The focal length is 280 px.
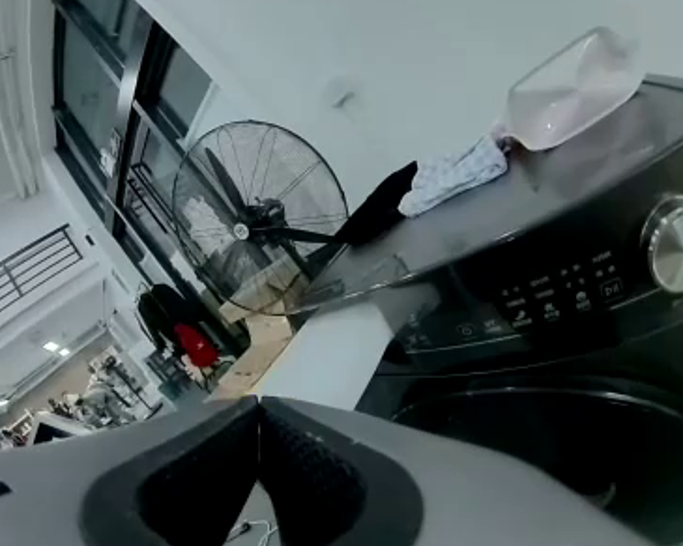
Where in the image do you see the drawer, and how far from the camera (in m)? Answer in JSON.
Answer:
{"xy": [341, 348], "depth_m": 0.365}

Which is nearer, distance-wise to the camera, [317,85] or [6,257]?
[317,85]

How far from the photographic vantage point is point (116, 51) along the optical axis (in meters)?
1.641

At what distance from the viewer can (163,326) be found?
2903mm

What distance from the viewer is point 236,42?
3.078 feet

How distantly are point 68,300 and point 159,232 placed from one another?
9.070ft

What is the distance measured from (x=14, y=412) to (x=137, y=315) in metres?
3.278

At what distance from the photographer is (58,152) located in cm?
304.2

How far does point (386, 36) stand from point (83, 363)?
19.068ft

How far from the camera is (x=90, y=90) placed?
2084mm

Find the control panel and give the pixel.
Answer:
(594, 290)

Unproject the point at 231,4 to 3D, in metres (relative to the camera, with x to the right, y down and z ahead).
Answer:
(-0.379, -1.125, 0.834)

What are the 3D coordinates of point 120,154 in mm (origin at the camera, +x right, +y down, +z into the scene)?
(-2163, -1233, 2137)

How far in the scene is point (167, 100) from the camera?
1801 millimetres

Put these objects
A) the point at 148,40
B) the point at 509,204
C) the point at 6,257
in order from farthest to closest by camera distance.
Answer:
the point at 6,257
the point at 148,40
the point at 509,204

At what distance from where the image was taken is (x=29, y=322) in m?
2.873

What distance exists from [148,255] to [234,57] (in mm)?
2958

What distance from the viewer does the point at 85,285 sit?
370.2 centimetres

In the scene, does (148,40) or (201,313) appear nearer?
(148,40)
